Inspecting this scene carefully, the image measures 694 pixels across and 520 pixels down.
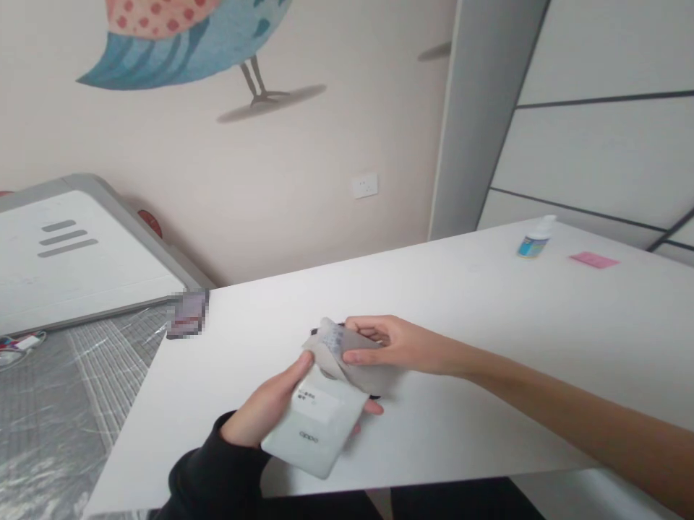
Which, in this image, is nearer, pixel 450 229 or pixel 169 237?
pixel 169 237

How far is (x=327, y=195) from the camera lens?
0.82 m

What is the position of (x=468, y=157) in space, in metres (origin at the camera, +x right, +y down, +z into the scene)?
(0.334, -0.391, 0.783)

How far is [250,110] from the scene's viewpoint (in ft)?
1.87

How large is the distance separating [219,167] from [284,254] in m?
0.48

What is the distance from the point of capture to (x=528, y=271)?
1.636 feet

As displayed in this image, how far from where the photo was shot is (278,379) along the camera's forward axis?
0.21 meters

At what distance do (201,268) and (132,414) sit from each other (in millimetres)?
655

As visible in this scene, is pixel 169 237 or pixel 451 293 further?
pixel 169 237

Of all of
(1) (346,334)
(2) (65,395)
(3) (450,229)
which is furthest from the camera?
(3) (450,229)

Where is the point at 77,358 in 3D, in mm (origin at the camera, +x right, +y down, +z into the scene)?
(-895, 446, 565)

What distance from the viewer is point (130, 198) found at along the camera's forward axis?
1.940 feet

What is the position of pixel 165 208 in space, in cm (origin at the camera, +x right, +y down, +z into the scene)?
(-59.6, -23.1, 64.3)

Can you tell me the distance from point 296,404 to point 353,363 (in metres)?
0.07

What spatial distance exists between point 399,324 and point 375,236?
31.16 inches

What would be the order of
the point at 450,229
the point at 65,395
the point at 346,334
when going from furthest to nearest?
the point at 450,229 → the point at 65,395 → the point at 346,334

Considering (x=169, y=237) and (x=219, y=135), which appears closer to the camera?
(x=219, y=135)

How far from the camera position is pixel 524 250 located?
511 mm

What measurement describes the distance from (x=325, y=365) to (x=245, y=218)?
0.71 meters

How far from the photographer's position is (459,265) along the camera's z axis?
51.6 centimetres

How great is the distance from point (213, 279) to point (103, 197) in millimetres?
523

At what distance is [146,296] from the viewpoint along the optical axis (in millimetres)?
711

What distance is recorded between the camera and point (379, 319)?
274 millimetres
